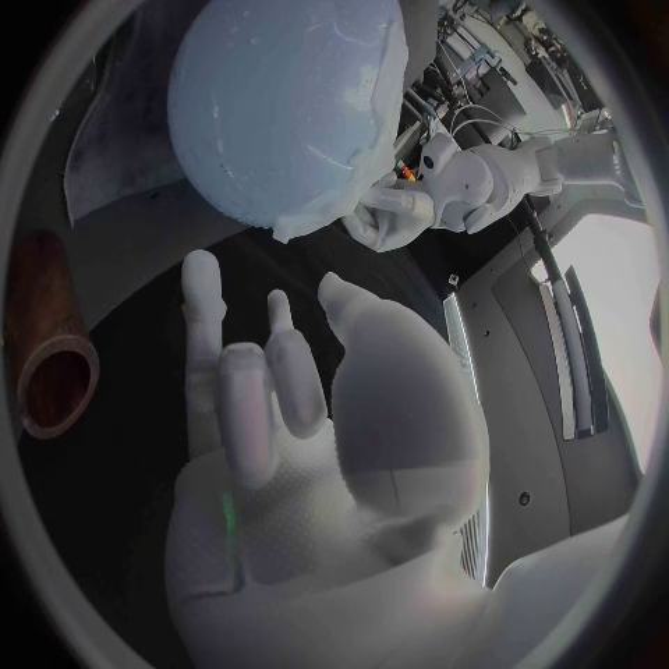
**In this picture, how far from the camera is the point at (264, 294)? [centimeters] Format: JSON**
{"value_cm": 67}

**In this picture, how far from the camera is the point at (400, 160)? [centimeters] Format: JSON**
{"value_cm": 138}

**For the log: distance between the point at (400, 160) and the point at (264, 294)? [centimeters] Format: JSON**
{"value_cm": 164}

